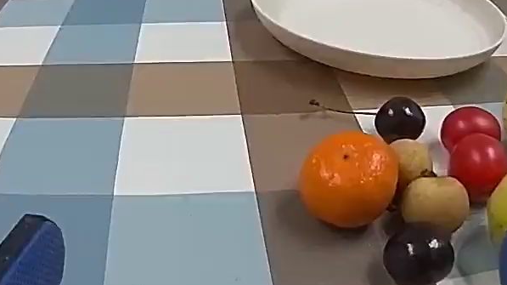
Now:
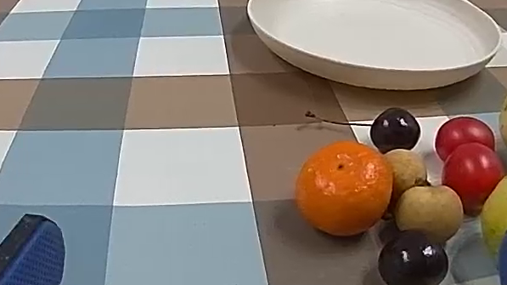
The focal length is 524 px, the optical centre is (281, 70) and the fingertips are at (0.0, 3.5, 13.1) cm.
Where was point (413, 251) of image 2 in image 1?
[418, 244]
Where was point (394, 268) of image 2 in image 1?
[399, 261]
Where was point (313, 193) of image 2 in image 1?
[317, 184]
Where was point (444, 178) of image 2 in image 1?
[450, 169]
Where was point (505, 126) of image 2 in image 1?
out of view
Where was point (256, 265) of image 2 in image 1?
[258, 257]
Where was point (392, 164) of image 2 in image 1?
[398, 155]
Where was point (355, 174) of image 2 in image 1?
[360, 165]
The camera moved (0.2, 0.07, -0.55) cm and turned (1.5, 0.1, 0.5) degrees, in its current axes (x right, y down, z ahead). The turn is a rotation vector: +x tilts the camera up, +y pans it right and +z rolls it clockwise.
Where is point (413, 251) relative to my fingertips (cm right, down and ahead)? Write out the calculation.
Match in image 1: (418, 244)
Lens distortion: too large to triangulate
Estimated depth ≈ 23.7 cm
Right of the camera ≈ 6.4 cm
Down from the camera ≈ 8.8 cm
From the fingertips = (right, down, depth) - fingertips = (6.4, 8.8, 23.7) - (0.0, 3.5, 13.1) = (6.4, 5.3, 10.6) cm
Between the fingers? no
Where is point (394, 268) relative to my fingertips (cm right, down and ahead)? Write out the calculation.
Match in image 1: (399, 261)
Lens distortion: too large to triangulate
Estimated depth ≈ 23.7 cm
Right of the camera ≈ 5.5 cm
Down from the camera ≈ 9.6 cm
From the fingertips = (right, down, depth) - fingertips = (5.5, 9.6, 23.7) - (0.0, 3.5, 13.1) = (5.5, 6.1, 10.6) cm
Between the fingers? no
